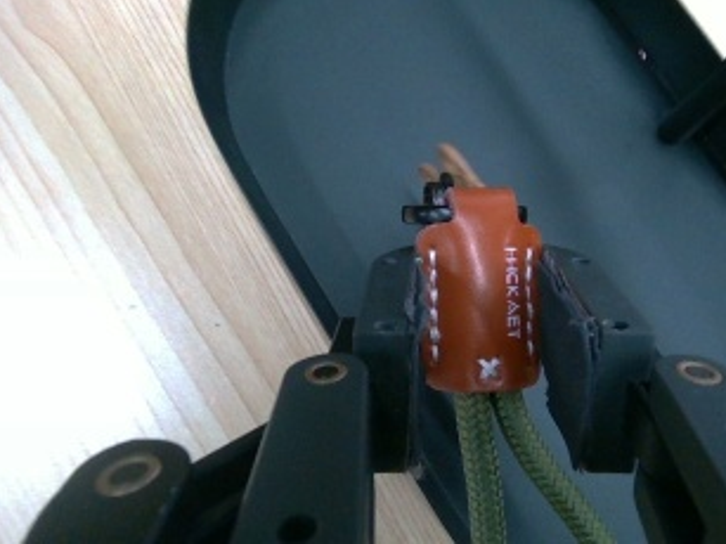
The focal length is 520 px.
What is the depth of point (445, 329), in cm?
9.5
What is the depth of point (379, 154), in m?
0.192
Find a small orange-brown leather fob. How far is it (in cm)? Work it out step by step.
Pixel: (481, 249)
Edge pixels: (478, 188), (478, 391)
Size in pixels = 391 − 188 = 203 px
True size ≈ 3.8 cm
Distance = focal length × true size ÷ size in pixels = 520 × 3.8 ÷ 203 = 9.7 cm
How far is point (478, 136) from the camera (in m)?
0.193
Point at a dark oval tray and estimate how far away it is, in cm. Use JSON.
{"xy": [355, 69], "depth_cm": 19.7}
